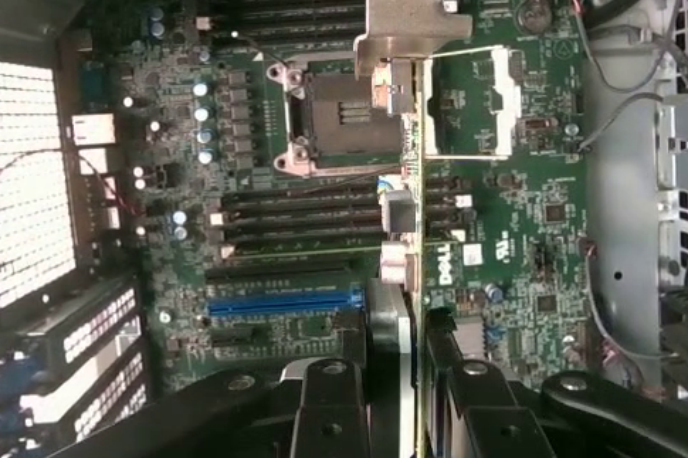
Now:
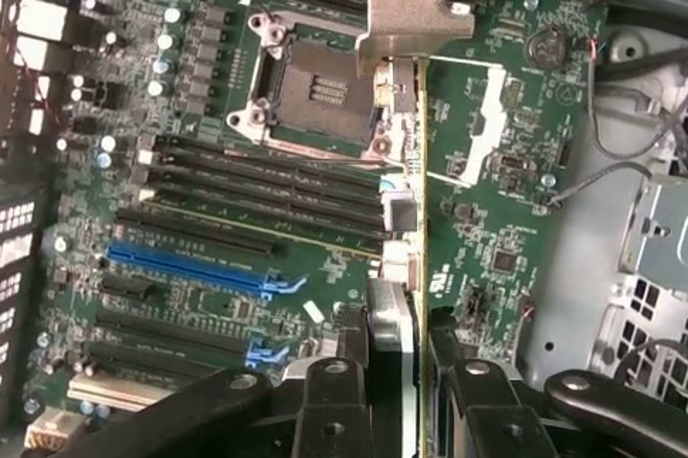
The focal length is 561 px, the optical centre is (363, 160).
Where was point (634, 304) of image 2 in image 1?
[683, 214]
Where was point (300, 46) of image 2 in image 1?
[318, 81]
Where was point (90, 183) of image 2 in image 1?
[173, 256]
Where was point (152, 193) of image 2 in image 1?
[232, 248]
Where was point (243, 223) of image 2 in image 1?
[317, 250]
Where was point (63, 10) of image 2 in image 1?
[109, 116]
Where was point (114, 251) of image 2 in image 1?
[213, 309]
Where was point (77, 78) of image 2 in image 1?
[136, 170]
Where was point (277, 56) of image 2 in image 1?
[301, 96]
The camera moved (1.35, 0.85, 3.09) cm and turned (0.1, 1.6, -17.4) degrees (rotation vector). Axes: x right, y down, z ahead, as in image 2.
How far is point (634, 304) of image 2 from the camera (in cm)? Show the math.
Same point in image 1: (683, 214)
Lens distortion: small
With the camera's turn undone = (683, 214) rotated by (-0.1, -1.6, 17.4) degrees = (633, 304)
Shift in x = 633 - 634 = -1 px, too small to triangulate
Depth ~ 33.1 cm
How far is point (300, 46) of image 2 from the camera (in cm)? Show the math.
Same point in image 1: (318, 81)
Lens distortion: small
With the camera's turn undone = (318, 81) rotated by (-0.1, -1.6, 17.4) degrees = (328, 70)
Shift in x = 328 - 300 = 28 px
Pixels from centre = 328 - 363 = -35 px
Depth = (focal length * move right - pixels from centre * move ahead) / shift = (561 * 1.35 - (-35) * 3.09) / 28 = (757.35 - (-108.15)) / 28 = 865.5 / 28 = 30.9 cm
